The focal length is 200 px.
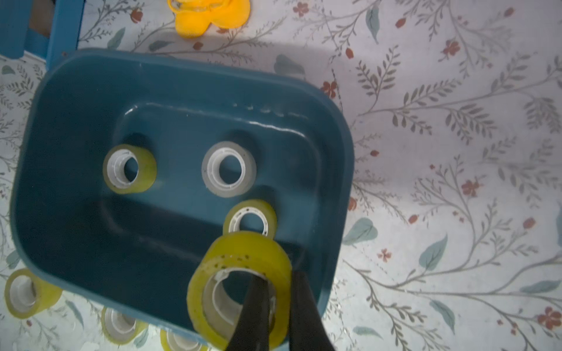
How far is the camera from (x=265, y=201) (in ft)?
0.605

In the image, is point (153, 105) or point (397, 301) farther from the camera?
point (153, 105)

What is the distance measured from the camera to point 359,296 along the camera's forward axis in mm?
173

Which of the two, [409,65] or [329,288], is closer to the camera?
[329,288]

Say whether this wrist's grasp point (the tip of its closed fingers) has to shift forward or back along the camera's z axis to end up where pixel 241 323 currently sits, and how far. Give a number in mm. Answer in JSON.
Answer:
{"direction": "back", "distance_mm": 30}

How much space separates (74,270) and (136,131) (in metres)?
0.125

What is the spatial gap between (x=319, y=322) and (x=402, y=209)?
0.469 ft

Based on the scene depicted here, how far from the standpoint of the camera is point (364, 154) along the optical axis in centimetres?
17.8

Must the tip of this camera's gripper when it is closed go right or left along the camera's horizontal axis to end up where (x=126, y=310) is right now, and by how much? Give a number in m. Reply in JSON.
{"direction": "left", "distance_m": 0.103}

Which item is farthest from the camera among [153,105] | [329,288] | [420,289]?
[153,105]

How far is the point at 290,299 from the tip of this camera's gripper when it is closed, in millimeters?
16

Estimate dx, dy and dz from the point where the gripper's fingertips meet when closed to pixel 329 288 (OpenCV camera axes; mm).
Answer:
(31, 15, 25)

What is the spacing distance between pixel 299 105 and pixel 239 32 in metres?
0.119

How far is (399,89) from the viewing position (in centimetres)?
17.7

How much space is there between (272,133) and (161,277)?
5.97 inches

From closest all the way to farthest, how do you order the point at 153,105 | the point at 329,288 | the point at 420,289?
the point at 329,288 < the point at 420,289 < the point at 153,105

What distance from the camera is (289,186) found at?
0.184 meters

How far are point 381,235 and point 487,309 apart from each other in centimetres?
9.5

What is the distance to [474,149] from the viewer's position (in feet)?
0.543

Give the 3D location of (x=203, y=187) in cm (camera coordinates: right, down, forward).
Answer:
(-7.5, 1.4, 19.7)

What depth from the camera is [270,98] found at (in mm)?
153

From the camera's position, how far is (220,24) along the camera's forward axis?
0.655ft

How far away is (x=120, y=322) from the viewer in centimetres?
19.8

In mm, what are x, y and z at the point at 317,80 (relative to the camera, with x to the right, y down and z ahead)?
(37, -82, 188)

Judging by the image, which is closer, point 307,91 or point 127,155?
point 307,91

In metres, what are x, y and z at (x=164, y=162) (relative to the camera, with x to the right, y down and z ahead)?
(-0.118, -0.010, 0.204)

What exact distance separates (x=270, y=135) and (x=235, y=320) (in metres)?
0.136
